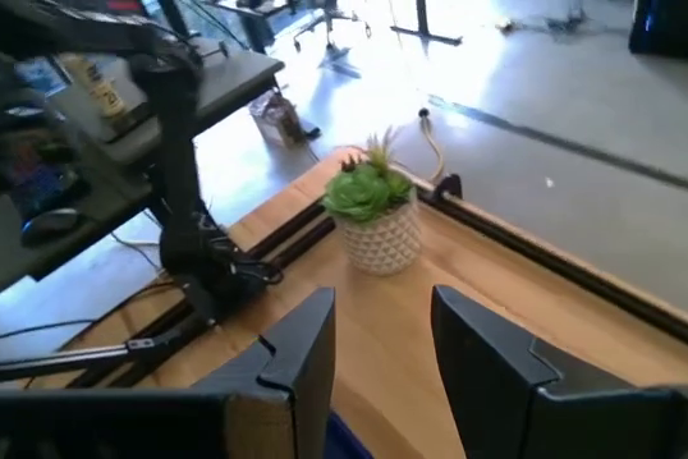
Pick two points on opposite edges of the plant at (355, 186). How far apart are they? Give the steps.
Real span ≈ 11.9 cm
Endpoints: (323, 204), (391, 168)
Span in the image = √((391 − 323)² + (204 − 168)²) = 77 px
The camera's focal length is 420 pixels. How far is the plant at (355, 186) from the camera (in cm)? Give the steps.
Depth = focal length × real span / span in the image = 420 × 11.9 / 77 = 64.9 cm
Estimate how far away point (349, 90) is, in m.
2.985
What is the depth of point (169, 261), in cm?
61.0
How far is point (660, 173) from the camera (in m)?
1.805
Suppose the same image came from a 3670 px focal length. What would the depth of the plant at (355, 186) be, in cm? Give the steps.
Depth = focal length × real span / span in the image = 3670 × 11.9 / 77 = 567.2 cm
